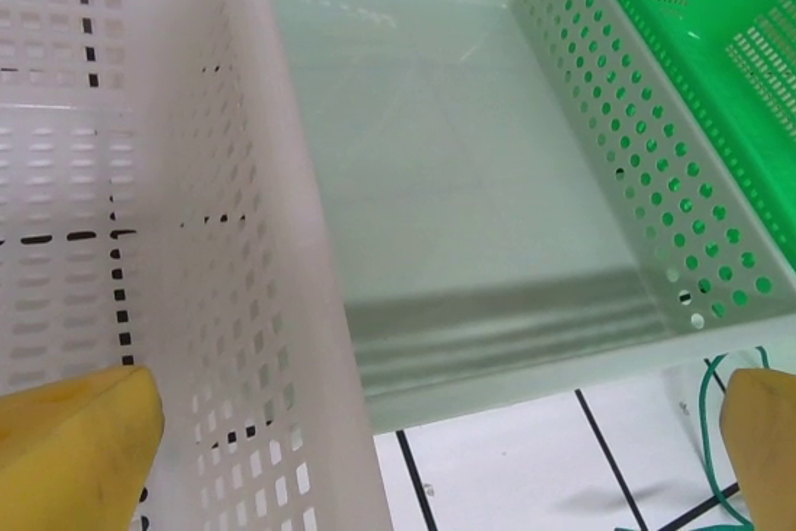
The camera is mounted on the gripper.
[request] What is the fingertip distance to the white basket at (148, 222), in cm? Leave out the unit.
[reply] 20.6
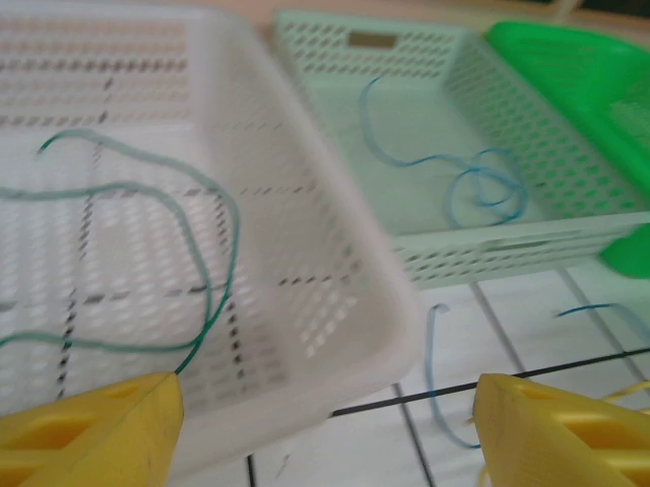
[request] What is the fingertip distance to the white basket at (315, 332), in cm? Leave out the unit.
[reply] 14.9
